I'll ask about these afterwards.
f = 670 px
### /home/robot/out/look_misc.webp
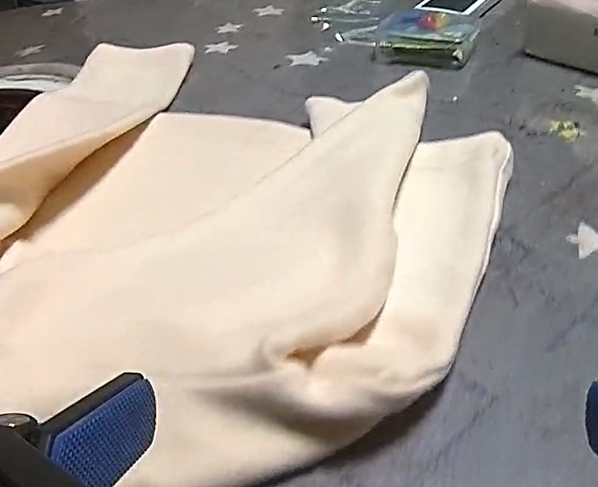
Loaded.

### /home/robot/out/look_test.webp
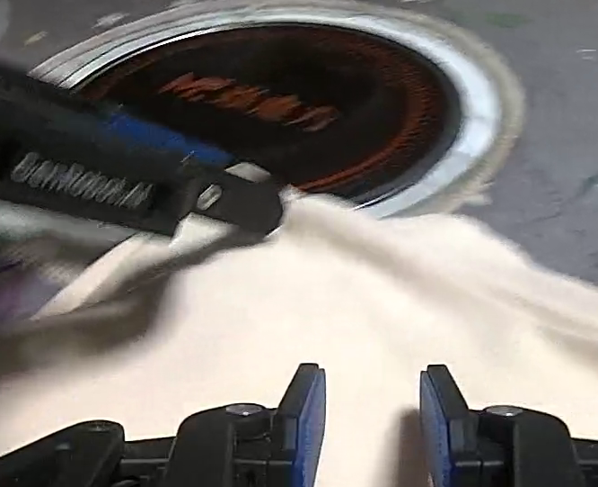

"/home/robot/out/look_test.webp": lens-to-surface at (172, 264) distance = 22 centimetres.
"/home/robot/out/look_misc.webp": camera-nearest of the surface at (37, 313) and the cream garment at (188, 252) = The surface at (37, 313).
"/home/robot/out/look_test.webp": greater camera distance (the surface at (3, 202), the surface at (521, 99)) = The surface at (521, 99).
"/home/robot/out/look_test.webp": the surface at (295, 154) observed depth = 32 centimetres.
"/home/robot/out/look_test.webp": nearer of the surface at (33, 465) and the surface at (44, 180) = The surface at (33, 465).
